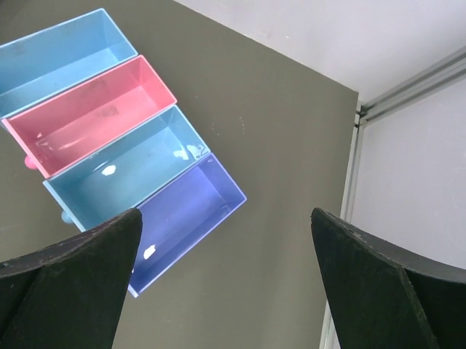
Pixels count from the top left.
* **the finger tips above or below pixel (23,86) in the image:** below
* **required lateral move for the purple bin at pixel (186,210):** left
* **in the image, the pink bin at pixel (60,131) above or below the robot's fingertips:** above
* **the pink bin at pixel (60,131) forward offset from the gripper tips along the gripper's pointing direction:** 0.199 meters
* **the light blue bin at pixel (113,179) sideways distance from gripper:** left by 0.152 meters
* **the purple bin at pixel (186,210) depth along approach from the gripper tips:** 0.139 meters
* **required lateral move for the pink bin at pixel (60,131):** left
